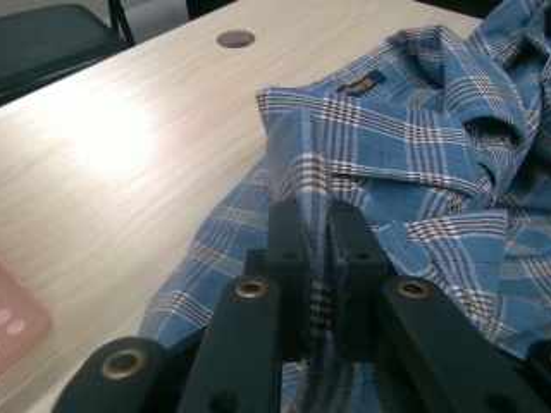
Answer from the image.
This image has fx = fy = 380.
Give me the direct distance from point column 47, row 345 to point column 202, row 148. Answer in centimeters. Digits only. 19.3
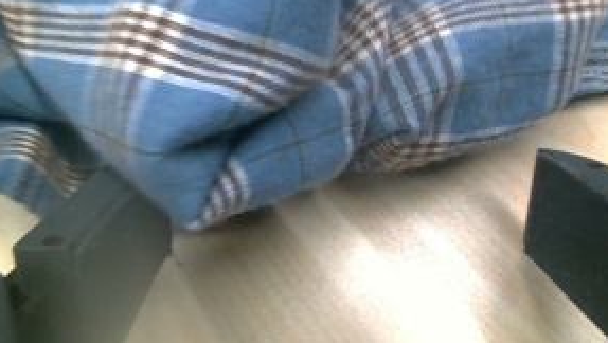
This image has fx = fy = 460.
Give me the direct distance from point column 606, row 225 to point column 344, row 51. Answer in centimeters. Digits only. 5.3
